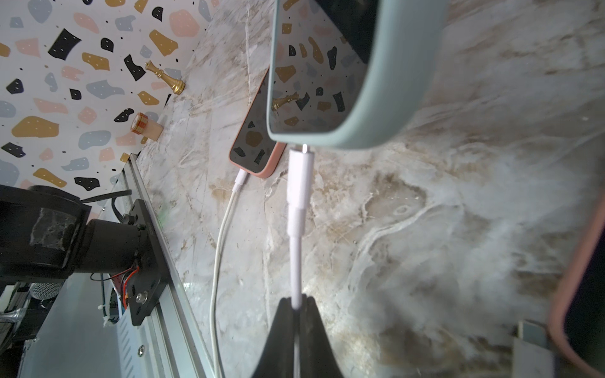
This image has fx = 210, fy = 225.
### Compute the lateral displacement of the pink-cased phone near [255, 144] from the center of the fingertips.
Left by 4.5 cm.

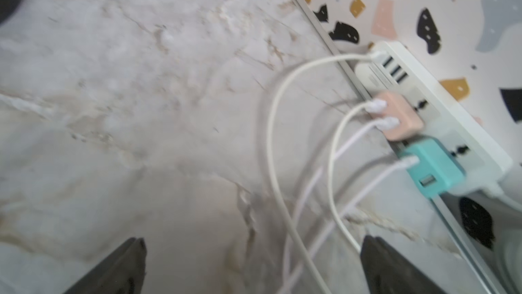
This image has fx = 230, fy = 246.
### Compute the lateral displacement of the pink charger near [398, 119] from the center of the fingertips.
Right by 12.2 cm.

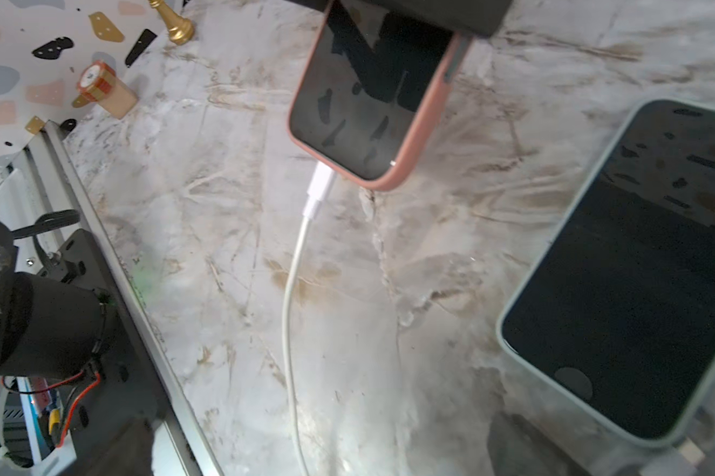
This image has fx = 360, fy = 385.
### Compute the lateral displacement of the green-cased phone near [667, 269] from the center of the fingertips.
Right by 15.0 cm.

